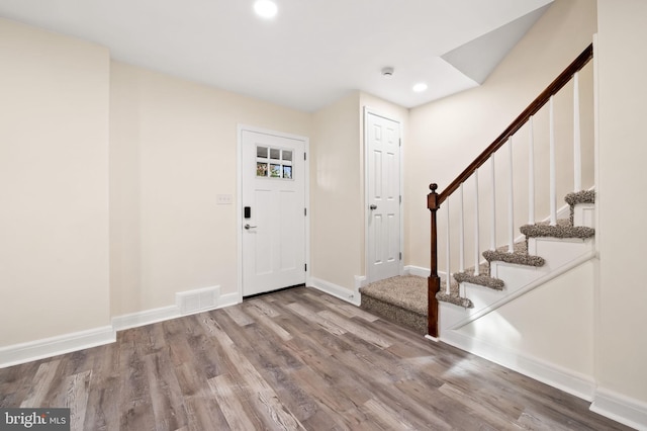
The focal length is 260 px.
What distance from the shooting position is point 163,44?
2291mm

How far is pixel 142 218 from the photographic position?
2672mm

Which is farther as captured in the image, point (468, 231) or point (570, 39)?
point (468, 231)

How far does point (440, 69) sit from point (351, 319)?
2783 millimetres

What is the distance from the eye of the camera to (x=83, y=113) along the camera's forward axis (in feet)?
7.30

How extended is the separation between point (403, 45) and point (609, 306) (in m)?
2.36

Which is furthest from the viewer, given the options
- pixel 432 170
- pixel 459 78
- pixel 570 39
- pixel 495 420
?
pixel 432 170

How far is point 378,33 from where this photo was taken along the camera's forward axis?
7.11 feet

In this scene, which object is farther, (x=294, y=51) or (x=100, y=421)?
(x=294, y=51)

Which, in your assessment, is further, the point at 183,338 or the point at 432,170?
the point at 432,170

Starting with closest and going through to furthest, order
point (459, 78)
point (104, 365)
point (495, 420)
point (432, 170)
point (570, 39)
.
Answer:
point (495, 420) < point (104, 365) < point (570, 39) < point (459, 78) < point (432, 170)

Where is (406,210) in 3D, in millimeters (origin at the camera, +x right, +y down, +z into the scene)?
(1224, -67, 3838)

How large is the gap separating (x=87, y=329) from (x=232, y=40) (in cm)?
276

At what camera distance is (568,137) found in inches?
94.0

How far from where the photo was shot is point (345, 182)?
3.40 m

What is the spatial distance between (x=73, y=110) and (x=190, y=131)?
3.17 feet

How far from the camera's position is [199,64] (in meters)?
2.61

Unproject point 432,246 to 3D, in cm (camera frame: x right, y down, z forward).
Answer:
(99, 28, 238)

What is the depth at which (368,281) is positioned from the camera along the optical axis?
3244 mm

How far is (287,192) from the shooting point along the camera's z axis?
3.72 metres

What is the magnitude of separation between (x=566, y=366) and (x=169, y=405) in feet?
8.20

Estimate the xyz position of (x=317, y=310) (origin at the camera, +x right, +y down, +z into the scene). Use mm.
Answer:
(-64, 1089, 3012)

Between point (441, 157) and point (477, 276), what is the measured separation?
1.92 m
